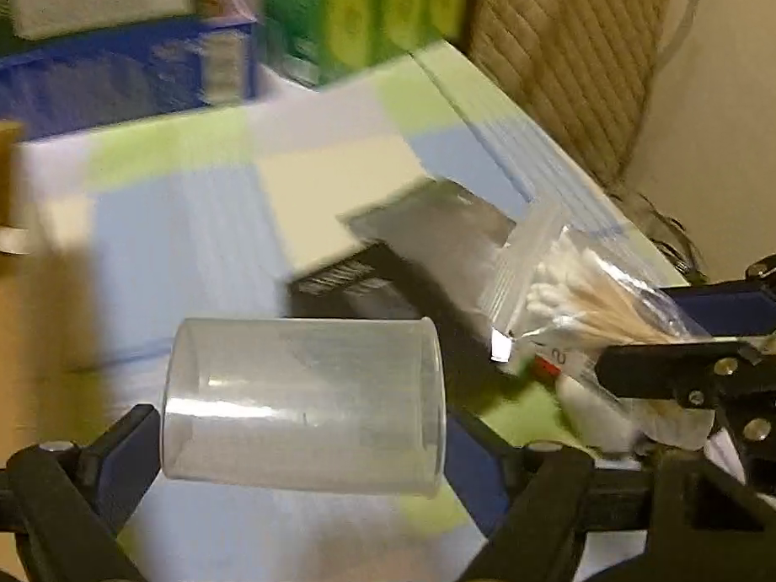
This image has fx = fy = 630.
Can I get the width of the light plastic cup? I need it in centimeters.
4.3cm

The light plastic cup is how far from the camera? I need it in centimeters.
13.2cm

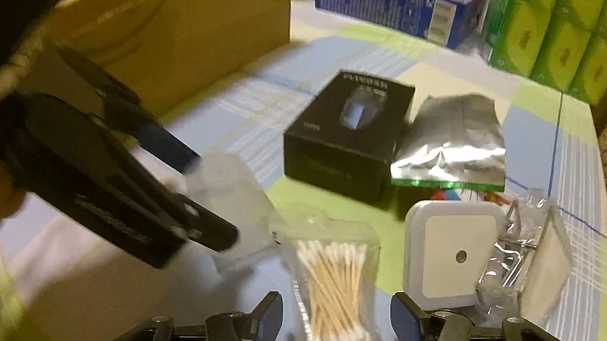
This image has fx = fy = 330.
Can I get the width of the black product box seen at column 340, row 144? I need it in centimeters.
7.9cm

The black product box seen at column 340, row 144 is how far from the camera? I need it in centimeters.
23.1cm

